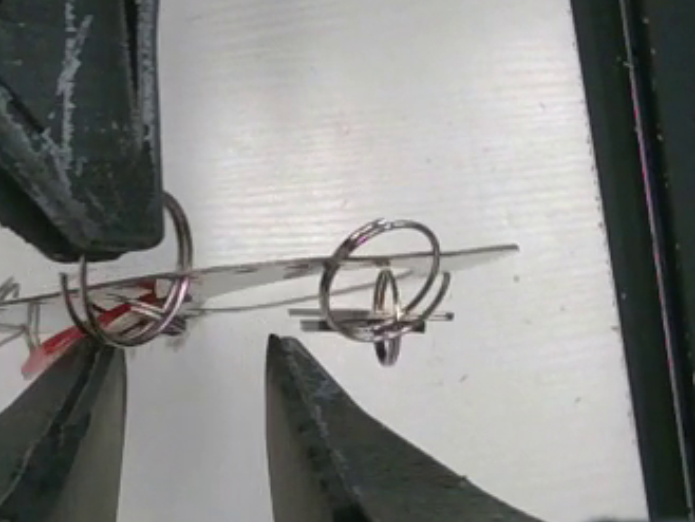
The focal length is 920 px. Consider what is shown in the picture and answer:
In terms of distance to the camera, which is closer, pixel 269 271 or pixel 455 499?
pixel 455 499

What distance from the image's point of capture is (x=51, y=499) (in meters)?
0.08

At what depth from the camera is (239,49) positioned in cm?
41.1

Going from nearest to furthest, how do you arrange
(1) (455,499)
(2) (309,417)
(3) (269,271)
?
1. (1) (455,499)
2. (2) (309,417)
3. (3) (269,271)

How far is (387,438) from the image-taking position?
0.341 feet

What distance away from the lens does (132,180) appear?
0.11 metres

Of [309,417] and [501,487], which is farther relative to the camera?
[501,487]

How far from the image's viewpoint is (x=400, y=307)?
16.08 inches

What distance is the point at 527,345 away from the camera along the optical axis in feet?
1.36

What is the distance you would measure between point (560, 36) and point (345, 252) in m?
0.14

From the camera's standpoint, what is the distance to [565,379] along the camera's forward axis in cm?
41.4

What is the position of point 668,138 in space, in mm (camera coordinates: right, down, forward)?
(138, -54, 427)

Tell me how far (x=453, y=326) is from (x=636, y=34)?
0.16m

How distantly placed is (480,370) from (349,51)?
15.2 cm

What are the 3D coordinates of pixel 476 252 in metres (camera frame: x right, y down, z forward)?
(0.054, -0.004, 0.412)

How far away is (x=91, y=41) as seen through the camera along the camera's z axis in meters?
0.11

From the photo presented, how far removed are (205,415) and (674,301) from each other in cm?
21.0

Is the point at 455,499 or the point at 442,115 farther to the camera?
the point at 442,115

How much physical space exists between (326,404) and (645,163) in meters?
0.35

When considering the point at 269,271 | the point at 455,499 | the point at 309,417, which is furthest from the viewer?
the point at 269,271

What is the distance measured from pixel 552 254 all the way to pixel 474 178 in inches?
1.85

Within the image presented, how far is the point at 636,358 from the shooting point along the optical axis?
0.42 m

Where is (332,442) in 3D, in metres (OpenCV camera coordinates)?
(-0.002, 0.019, 0.098)
